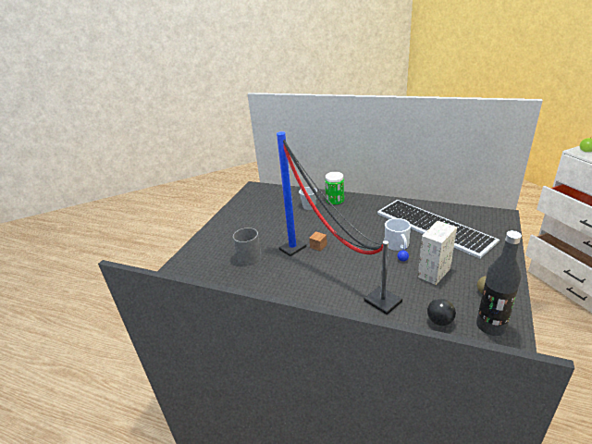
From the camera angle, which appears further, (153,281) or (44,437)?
(44,437)

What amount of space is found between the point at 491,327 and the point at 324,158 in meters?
1.100

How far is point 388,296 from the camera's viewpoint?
1.212 m

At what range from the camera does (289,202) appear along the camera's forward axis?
1.363m

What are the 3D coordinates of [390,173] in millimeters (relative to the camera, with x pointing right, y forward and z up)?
(431, 1832, 221)

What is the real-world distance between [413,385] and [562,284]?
1.839m

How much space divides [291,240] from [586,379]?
158.6 cm

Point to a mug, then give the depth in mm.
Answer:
(247,249), 1382 mm

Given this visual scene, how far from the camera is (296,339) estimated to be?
1.042 metres

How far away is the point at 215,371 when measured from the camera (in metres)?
1.274

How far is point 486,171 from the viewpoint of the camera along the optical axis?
5.487ft

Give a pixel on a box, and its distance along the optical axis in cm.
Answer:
[437,252], 119.8 cm

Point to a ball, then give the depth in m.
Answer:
[441, 312], 1.078 m

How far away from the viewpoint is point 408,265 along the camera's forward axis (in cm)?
135.1

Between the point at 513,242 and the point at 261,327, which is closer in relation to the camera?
the point at 513,242

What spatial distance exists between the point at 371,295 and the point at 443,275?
0.255 metres

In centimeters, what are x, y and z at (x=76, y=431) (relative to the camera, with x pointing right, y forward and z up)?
(-101.7, 186.7, -97.0)

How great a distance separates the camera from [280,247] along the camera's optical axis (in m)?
1.469

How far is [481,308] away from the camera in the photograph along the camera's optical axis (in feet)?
3.514

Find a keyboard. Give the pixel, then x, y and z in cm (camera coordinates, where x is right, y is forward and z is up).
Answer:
(425, 219), at (49.3, 154.3, 0.9)

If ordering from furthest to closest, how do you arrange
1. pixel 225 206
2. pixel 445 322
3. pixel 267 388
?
pixel 225 206, pixel 267 388, pixel 445 322
